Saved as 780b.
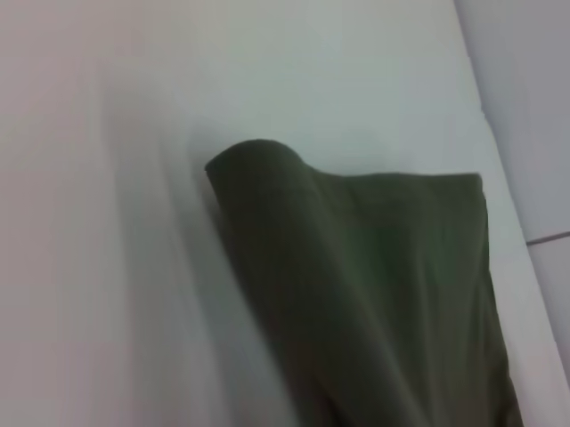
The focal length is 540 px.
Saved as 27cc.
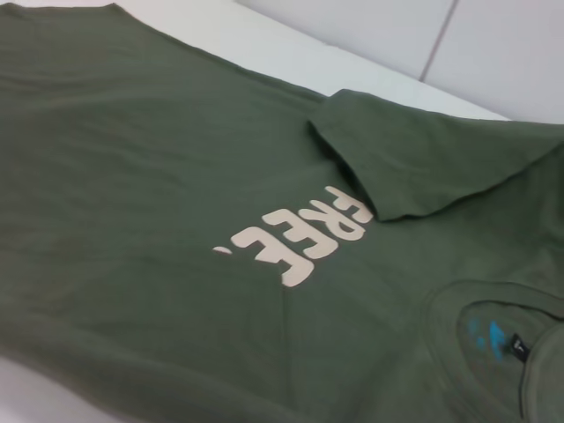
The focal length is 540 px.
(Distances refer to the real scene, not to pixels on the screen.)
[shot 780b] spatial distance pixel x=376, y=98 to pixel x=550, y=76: 409 mm
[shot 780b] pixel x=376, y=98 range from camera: 395 mm
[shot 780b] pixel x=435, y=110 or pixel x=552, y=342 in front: Pixel x=435, y=110
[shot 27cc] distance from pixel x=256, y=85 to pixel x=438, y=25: 389 mm
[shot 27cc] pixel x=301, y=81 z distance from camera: 721 mm
